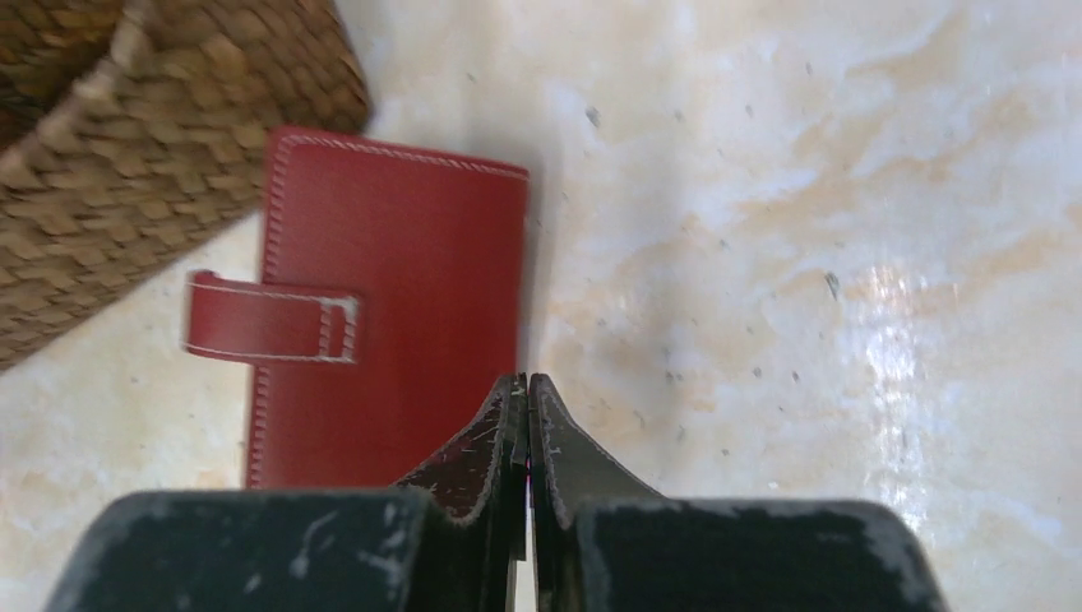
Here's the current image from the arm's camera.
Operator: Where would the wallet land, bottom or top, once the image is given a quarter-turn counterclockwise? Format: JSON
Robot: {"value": "bottom"}
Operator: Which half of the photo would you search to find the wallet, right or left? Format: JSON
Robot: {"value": "left"}
